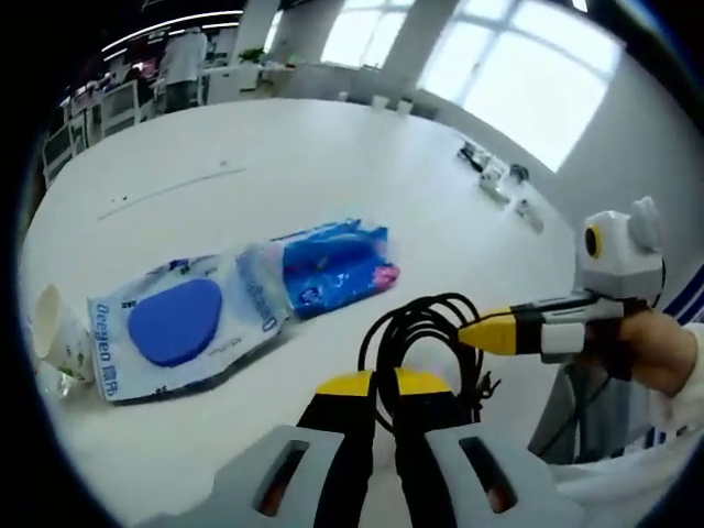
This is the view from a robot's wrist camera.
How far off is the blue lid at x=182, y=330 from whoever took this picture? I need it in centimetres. 14.3
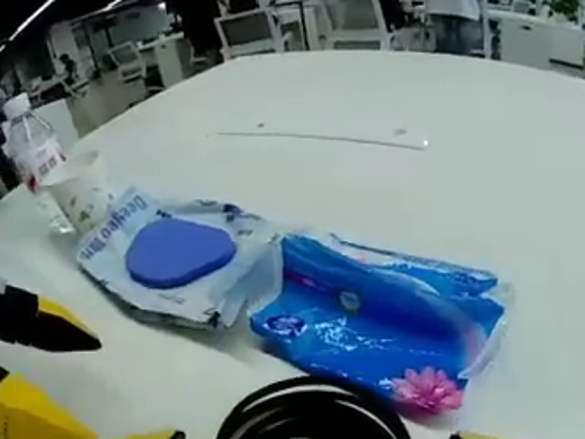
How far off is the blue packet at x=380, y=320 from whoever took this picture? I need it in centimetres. 19.9
